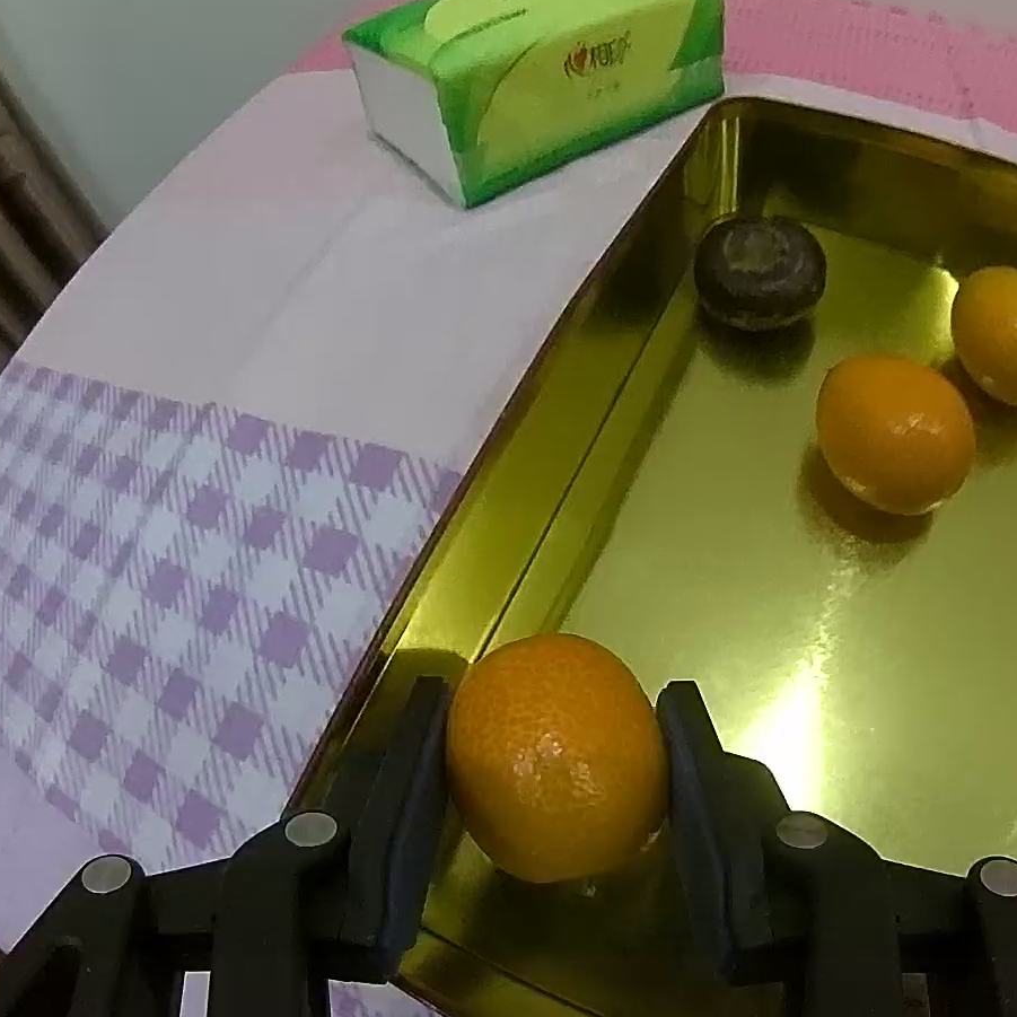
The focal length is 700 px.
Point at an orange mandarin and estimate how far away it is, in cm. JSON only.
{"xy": [555, 756], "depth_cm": 9.7}
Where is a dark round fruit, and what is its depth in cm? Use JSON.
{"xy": [760, 277], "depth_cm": 17.6}
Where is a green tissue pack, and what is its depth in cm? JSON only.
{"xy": [537, 62], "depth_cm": 20.7}
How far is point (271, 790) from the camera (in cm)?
14.9
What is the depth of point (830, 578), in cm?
15.4
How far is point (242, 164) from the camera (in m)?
0.303
